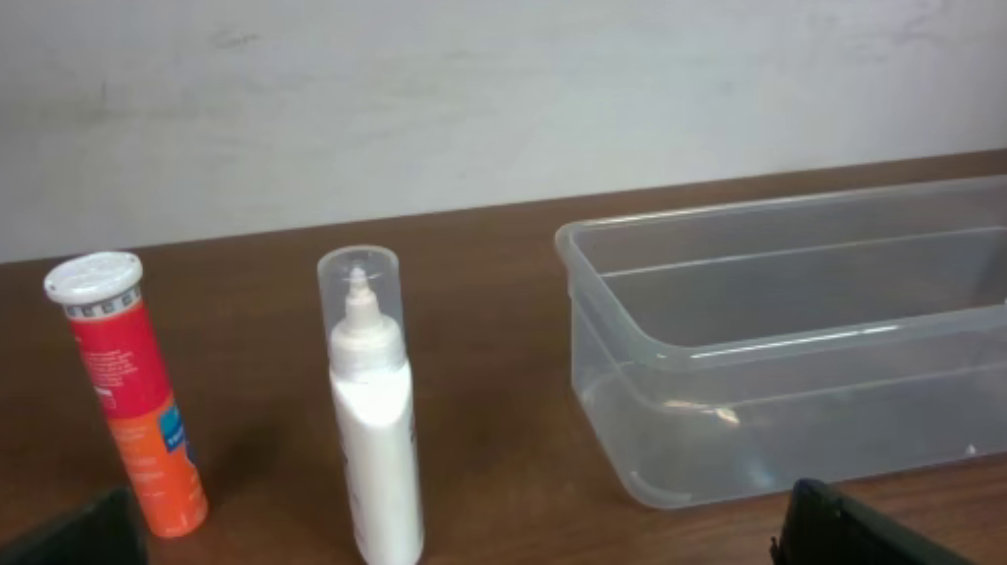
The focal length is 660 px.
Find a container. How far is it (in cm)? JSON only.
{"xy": [857, 334], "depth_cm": 26.8}
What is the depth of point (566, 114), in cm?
62.8
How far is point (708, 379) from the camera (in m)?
0.27
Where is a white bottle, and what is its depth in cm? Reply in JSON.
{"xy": [369, 352], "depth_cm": 23.9}
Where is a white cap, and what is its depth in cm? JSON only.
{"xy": [92, 277], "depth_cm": 25.0}
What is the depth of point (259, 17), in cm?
53.3
